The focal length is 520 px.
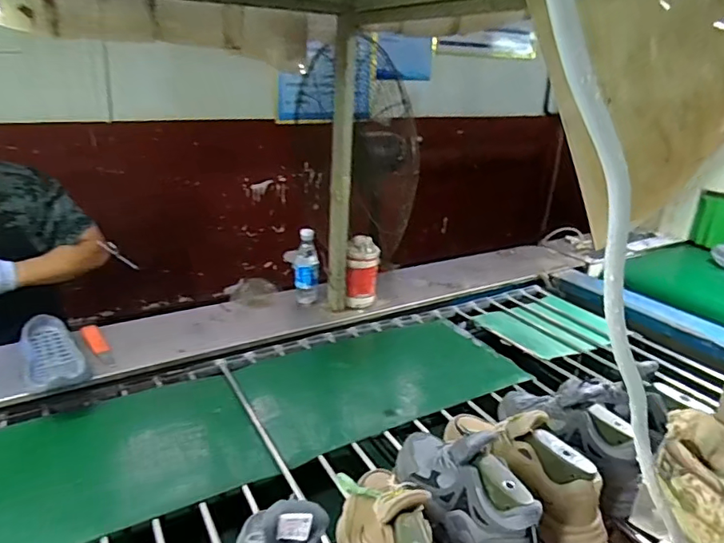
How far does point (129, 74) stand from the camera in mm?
2011

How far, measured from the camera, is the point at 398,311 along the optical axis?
143.2 centimetres

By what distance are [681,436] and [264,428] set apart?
66.3cm

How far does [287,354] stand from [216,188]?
142.2 cm

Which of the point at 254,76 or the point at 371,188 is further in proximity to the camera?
the point at 254,76

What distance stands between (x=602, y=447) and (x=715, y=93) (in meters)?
0.695

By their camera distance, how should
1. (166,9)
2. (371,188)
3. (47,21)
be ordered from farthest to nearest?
(371,188) > (166,9) > (47,21)

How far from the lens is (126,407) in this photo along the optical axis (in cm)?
100.5

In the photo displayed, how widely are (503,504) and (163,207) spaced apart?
6.642 feet

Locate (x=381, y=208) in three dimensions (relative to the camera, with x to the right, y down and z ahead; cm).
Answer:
(6.7, -21.7, 176.4)

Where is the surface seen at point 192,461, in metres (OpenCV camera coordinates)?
(-0.299, 0.334, 0.909)

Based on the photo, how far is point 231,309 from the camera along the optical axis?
1.336m

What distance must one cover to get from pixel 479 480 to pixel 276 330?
0.701m

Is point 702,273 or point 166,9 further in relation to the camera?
point 702,273

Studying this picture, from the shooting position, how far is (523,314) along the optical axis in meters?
1.483

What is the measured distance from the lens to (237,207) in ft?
8.179

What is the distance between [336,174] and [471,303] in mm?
575

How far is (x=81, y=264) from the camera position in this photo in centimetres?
140.2

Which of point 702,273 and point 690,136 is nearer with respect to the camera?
point 690,136

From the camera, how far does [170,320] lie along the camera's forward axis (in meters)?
1.263

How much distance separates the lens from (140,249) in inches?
90.81

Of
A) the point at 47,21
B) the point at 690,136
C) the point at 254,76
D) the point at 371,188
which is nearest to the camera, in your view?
the point at 690,136

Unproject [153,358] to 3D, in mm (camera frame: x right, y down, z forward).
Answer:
(-460, 193, 1135)
